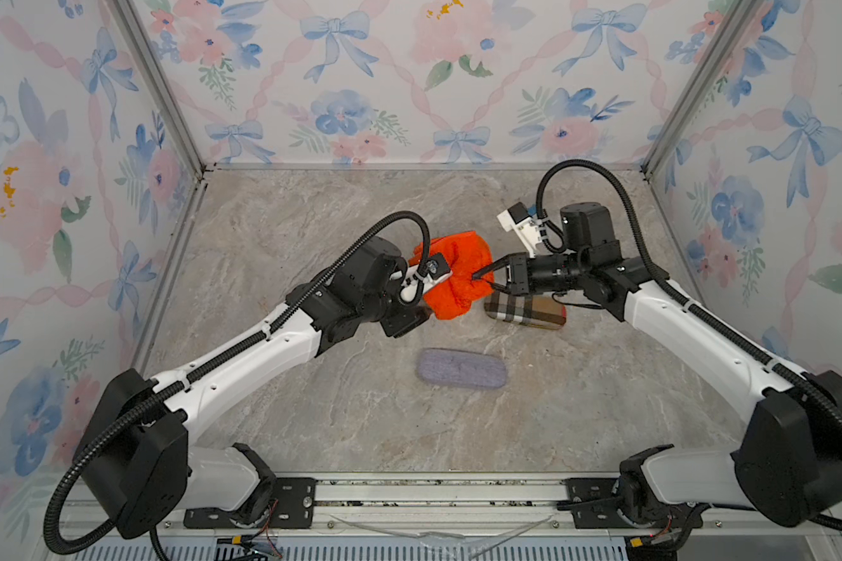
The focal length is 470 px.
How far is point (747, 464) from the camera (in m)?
0.46
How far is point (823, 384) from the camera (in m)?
0.44
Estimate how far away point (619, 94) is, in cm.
110.8
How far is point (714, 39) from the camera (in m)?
0.98
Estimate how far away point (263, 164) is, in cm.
126.0
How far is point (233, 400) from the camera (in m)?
0.49
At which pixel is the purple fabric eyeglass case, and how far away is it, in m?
(455, 367), 0.865 m
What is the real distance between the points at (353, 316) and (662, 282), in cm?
38.7
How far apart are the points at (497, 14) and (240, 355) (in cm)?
81.0
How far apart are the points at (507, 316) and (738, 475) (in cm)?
48.7
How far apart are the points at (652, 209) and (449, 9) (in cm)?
68.4
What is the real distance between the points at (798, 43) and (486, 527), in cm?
96.4
